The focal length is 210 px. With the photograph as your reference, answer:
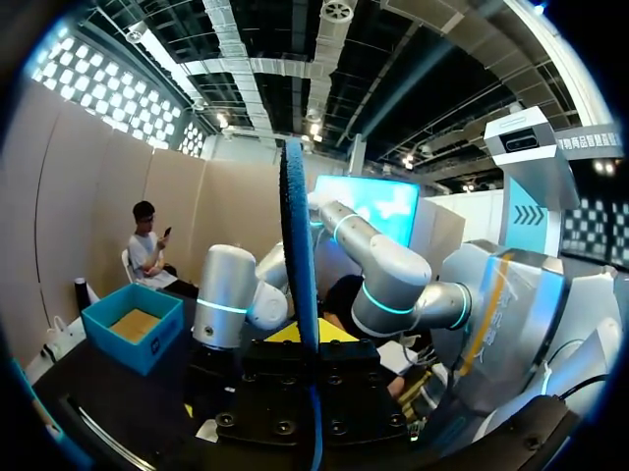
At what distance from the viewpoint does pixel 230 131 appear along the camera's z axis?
22.183 feet

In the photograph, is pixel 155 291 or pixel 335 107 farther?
pixel 335 107

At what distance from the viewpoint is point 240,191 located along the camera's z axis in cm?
240.8

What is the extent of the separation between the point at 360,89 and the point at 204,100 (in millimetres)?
4793

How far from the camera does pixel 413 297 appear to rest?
0.357 metres

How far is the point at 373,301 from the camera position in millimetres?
378

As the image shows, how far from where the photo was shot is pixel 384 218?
5.677 feet

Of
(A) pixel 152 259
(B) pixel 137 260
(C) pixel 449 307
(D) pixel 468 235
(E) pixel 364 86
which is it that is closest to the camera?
(C) pixel 449 307

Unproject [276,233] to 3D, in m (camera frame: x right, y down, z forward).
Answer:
(-0.418, -0.082, 2.376)

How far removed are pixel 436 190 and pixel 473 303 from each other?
29.105 ft

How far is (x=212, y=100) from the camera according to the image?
5.168 meters

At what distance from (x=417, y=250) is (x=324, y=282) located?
3.704ft

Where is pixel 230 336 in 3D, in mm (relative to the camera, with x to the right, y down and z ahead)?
(-145, 169, 319)

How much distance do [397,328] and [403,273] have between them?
0.127 meters

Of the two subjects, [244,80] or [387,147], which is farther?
[387,147]

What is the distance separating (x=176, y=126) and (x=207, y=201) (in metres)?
5.408

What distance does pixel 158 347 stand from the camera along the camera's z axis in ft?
1.644

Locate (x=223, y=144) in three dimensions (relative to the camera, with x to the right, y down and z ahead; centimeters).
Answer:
(-361.3, -386.7, 722.8)

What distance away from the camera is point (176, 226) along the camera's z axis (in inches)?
88.85

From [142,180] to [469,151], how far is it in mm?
8225

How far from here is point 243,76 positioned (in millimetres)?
3597

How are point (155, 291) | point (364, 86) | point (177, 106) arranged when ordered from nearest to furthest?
point (155, 291) < point (364, 86) < point (177, 106)

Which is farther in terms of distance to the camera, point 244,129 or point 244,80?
point 244,129
